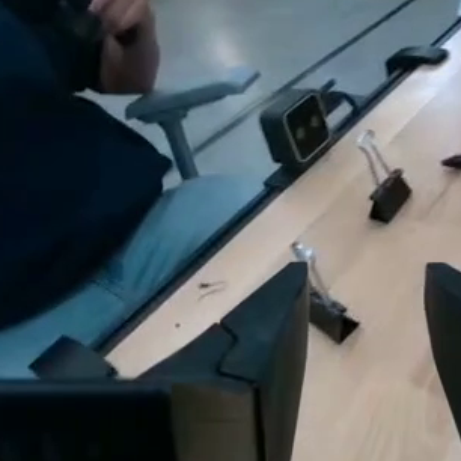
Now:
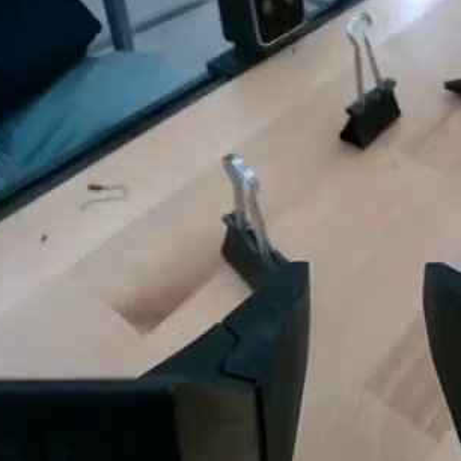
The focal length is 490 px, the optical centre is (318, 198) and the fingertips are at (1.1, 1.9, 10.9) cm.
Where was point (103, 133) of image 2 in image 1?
[200, 246]
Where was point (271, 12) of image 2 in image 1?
[304, 137]
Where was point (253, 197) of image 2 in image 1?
[313, 267]
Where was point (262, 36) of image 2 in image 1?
[301, 155]
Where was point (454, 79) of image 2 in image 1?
[448, 157]
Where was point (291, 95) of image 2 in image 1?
[330, 192]
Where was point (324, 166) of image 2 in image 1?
[361, 239]
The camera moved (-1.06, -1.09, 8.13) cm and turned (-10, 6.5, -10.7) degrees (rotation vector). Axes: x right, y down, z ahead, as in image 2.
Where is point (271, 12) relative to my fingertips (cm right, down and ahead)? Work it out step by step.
Same point in image 1: (304, 137)
Lens distortion: small
Corrected for the turn = (304, 137) rotated by (10, -6.5, 10.7) degrees = (267, 40)
Parallax in y = 40 - 12 = 28 px
Pixels from centre = 40 - 198 = -158 px
Depth = (focal length * move down - pixels from centre * move ahead) / parallax = (490 * (-1.09) - (-158) * 8.13) / 28 = (-534.1 - (-1284.54)) / 28 = 750.44 / 28 = 26.8 cm
Right of the camera = (x - centre x) * depth / focal length = (271 - 318) * 26.8 / 490 = -2.6 cm
Down from the camera = (y - centre y) * depth / focal length = (12 - 198) * 26.8 / 490 = -10.2 cm
Offset = (right, down, depth) - fingertips = (-2.6, -10.2, 26.8) - (1.1, 1.9, 10.9) = (-3.7, -12.1, 15.9) cm
If I closed now, would that point be between the fingertips? no
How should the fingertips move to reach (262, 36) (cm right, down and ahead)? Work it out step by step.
Same point in image 1: (301, 155)
Lens distortion: small
Corrected for the turn = (301, 155) rotated by (10, -6.5, 10.7) degrees = (261, 58)
Parallax in y = 58 - 36 = 22 px
Pixels from centre = 58 - 198 = -140 px
Depth = (focal length * move down - pixels from centre * move ahead) / parallax = (490 * (-1.09) - (-140) * 8.13) / 22 = (-534.1 - (-1138.2)) / 22 = 604.1 / 22 = 27.5 cm
Right of the camera = (x - centre x) * depth / focal length = (262 - 318) * 27.5 / 490 = -3.1 cm
Down from the camera = (y - centre y) * depth / focal length = (36 - 198) * 27.5 / 490 = -9.1 cm
Offset = (right, down, depth) - fingertips = (-3.1, -9.1, 27.5) - (1.1, 1.9, 10.9) = (-4.2, -11.0, 16.6) cm
If I closed now, would that point be between the fingertips? no
